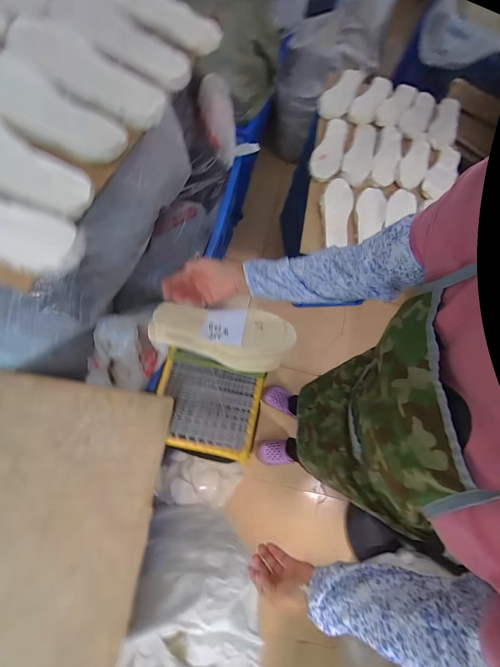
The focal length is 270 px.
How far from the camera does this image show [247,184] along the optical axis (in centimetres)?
139.2

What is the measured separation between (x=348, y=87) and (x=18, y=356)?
1335mm

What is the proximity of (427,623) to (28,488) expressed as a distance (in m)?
0.661

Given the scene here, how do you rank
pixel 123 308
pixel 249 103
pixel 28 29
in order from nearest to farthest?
pixel 28 29 < pixel 123 308 < pixel 249 103

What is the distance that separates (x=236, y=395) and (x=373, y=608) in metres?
0.415

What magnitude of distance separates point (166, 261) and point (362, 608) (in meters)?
0.801

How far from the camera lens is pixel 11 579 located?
0.500 meters

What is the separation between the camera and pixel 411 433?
0.249 meters

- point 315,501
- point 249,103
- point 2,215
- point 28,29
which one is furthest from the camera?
point 315,501

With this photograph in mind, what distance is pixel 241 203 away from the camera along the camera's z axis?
144.3 centimetres

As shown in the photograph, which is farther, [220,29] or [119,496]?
[119,496]

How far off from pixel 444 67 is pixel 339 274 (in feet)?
5.864

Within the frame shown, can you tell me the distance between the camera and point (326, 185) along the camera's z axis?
0.841 metres

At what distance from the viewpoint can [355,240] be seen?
831 millimetres

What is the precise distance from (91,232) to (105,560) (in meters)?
0.653

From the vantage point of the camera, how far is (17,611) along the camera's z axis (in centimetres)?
50.2

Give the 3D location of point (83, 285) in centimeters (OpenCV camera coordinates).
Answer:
(-34.5, -9.9, 55.6)

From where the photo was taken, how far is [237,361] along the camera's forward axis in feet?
2.016

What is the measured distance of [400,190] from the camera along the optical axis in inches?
33.93

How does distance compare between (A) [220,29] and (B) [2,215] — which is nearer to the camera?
(B) [2,215]

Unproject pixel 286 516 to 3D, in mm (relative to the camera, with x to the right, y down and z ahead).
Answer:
(148, 741, 1090)

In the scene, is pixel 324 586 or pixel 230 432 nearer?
pixel 324 586

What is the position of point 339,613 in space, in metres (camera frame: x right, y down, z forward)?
(0.117, 0.365, 0.351)
